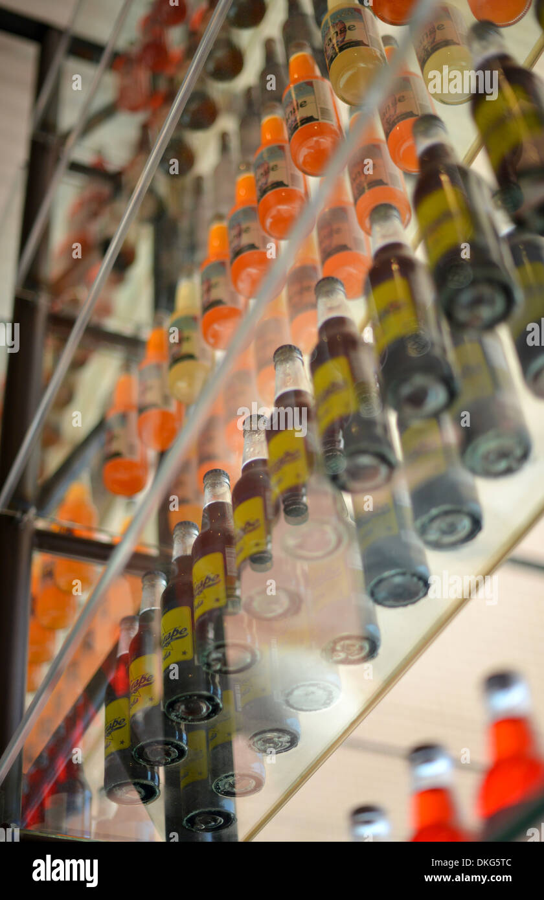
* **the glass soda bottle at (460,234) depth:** 1.48 m
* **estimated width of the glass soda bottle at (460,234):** 0.07 m
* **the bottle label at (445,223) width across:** 0.06 m
